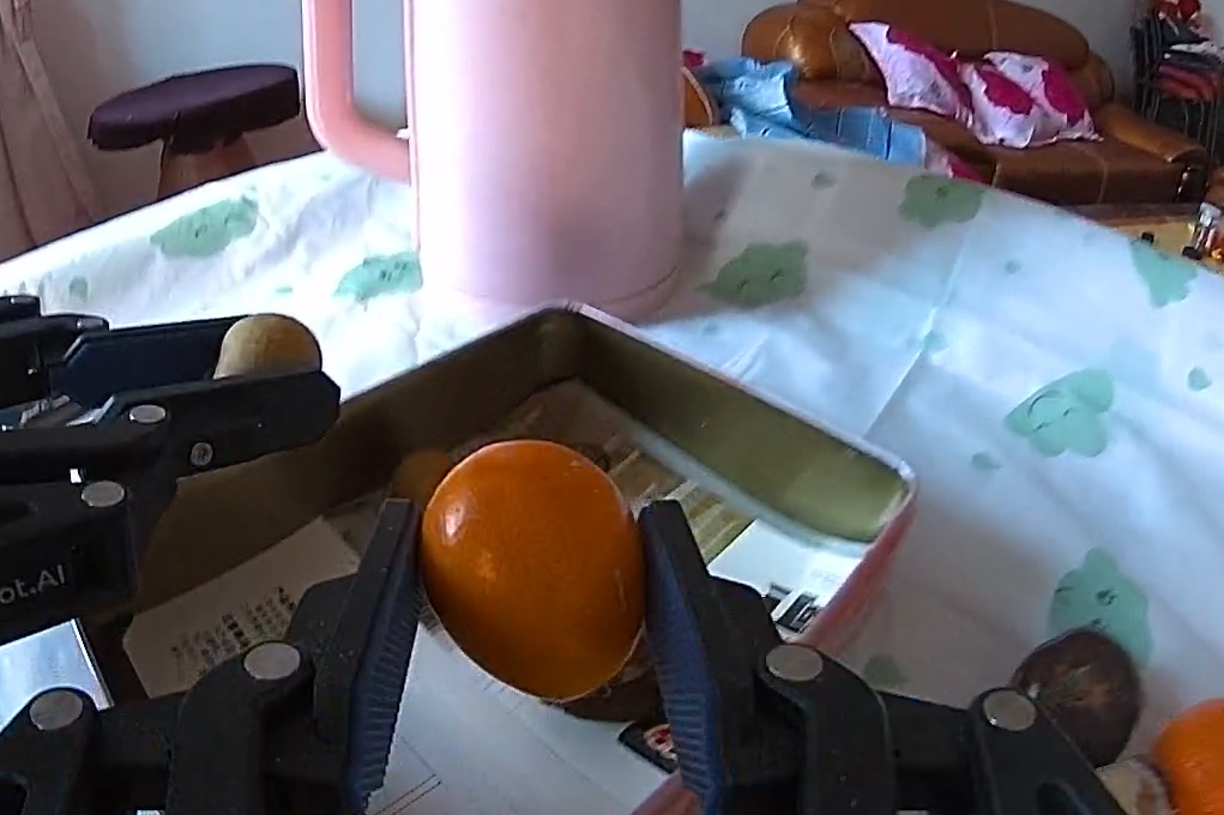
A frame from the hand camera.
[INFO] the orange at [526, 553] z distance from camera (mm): 100
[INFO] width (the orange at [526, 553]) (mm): 33
